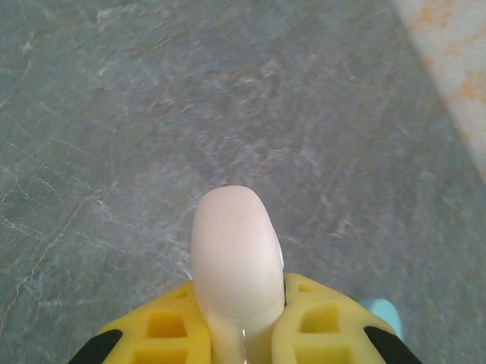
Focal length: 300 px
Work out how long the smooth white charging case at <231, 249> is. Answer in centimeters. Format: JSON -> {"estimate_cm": 3.3}
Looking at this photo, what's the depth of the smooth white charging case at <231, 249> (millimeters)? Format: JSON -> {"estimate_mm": 65}
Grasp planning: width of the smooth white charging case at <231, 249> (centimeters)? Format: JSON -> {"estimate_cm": 2.2}
